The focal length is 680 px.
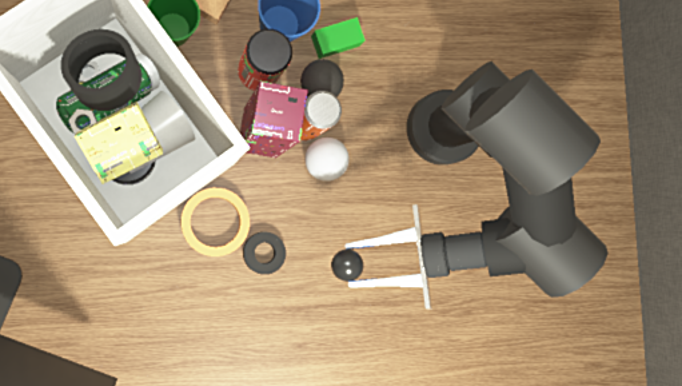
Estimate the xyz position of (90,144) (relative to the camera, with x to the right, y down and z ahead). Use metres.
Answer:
(-0.318, -0.061, 0.829)

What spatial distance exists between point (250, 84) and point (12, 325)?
0.500 m

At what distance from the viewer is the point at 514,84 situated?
73.2 cm

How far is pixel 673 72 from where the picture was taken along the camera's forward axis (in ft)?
3.627

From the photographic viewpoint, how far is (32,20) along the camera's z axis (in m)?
0.802

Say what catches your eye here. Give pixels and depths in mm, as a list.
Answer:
- ball [347, 265]: 885 mm

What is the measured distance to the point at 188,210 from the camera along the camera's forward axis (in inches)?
39.20

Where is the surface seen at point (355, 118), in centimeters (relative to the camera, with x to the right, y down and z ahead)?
(2.1, -11.9, 109.3)

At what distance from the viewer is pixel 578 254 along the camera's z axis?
0.812m

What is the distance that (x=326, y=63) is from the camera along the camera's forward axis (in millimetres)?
1025

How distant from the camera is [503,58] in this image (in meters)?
1.161

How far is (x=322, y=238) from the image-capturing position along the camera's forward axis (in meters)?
1.069
